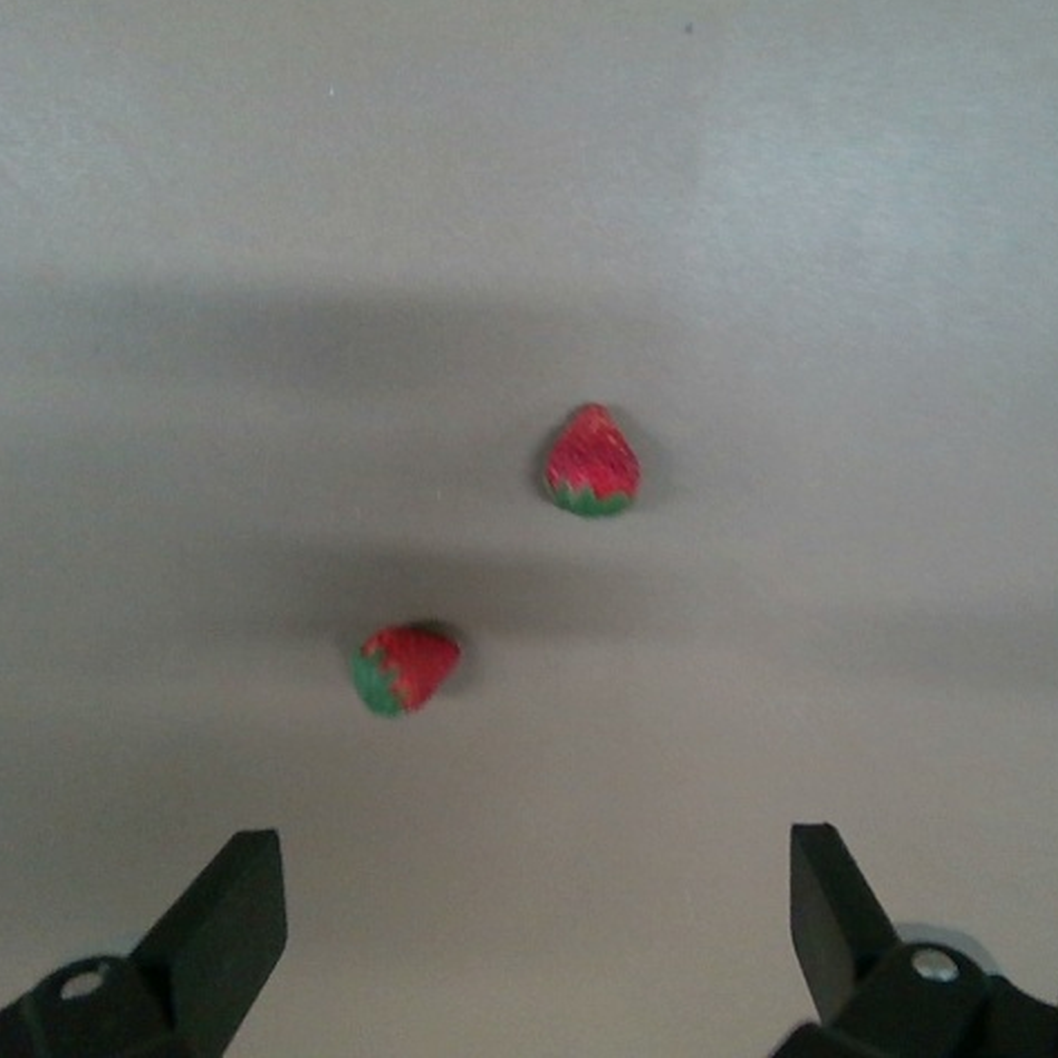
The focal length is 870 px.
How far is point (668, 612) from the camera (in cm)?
32.1
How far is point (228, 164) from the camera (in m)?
0.276
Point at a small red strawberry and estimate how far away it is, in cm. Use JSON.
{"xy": [592, 472], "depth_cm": 27.8}
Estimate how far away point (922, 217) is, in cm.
27.7
